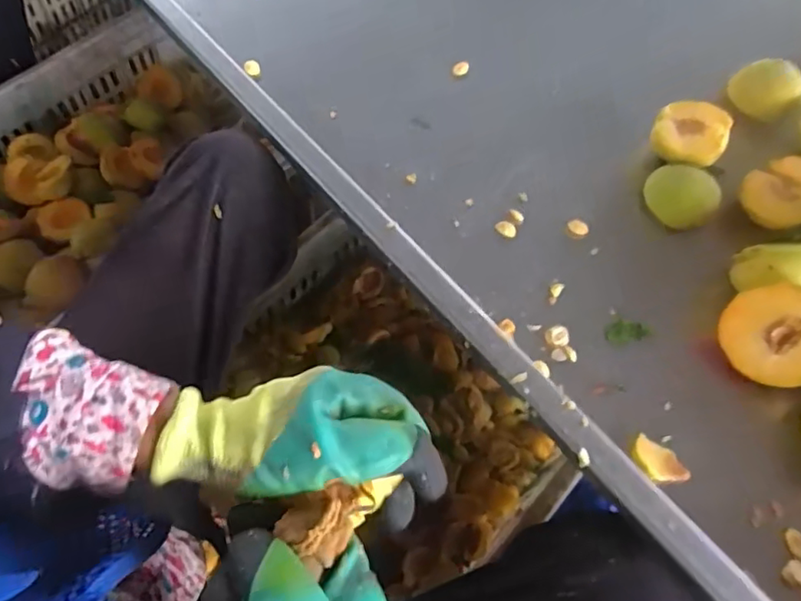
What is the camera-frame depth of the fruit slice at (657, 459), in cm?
39.0
